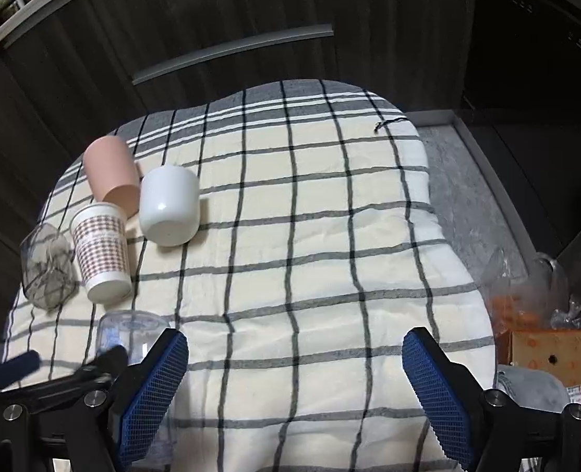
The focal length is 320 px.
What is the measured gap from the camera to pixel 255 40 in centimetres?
75.1

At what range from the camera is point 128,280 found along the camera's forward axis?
300mm

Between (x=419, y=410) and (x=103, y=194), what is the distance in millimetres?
394

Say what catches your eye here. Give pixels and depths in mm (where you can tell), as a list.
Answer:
- orange carton (545, 358): 379 mm
- clear glass cup (123, 331)

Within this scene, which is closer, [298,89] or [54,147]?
[298,89]

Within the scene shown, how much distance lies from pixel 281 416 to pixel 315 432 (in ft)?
0.099

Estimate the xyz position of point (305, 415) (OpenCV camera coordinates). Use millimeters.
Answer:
(12, 140, 223)

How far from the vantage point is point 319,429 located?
215mm

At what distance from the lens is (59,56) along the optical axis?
25.67 inches

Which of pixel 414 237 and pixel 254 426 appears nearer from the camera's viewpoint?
pixel 254 426

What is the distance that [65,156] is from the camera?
3.116 feet

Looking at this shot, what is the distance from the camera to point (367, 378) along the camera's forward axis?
0.761 feet

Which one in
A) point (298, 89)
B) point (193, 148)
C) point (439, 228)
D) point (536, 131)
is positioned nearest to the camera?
point (439, 228)

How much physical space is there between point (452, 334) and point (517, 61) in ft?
2.286

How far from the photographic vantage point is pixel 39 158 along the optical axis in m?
0.811

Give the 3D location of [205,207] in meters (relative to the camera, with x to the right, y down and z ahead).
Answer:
(-0.099, -0.033, 0.364)

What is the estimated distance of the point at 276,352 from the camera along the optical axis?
10.17 inches

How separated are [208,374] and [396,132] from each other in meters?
0.347
